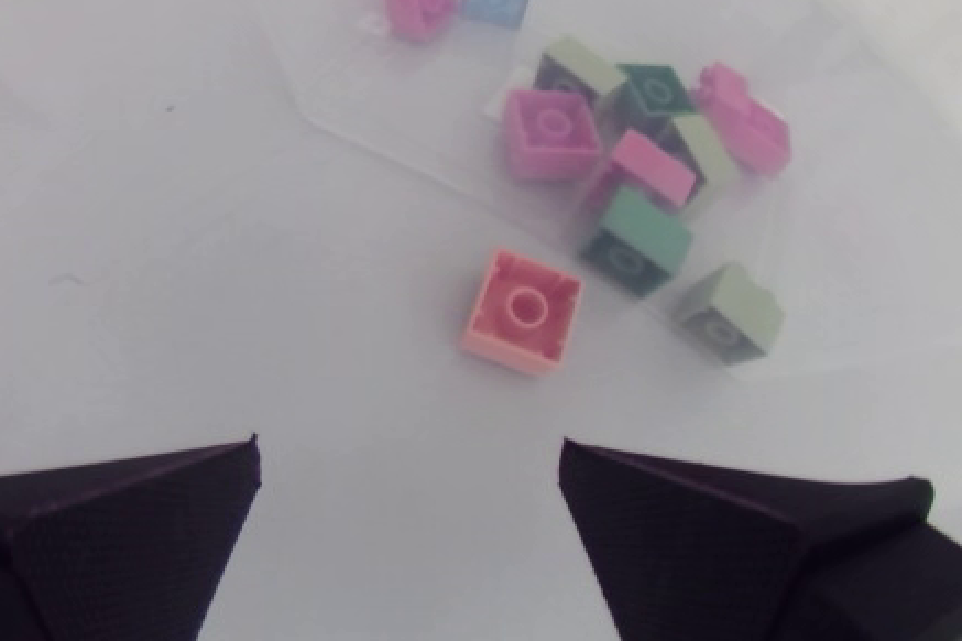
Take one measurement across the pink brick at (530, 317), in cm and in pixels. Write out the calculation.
Real size ≈ 3.1 cm
Edge pixels: (477, 297), (568, 331)
Apparent size = sqrt((568 - 477)^2 + (331 - 297)^2) = 97 px
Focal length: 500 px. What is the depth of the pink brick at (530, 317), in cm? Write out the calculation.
Distance from the camera = focal length * real size / apparent size = 500 * 3.1 / 97 = 16.0 cm
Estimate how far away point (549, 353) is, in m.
0.153
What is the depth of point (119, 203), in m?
0.184
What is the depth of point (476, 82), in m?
0.208
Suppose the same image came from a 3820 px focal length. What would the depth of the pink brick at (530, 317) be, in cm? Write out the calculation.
Distance from the camera = focal length * real size / apparent size = 3820 * 3.1 / 97 = 122.1 cm
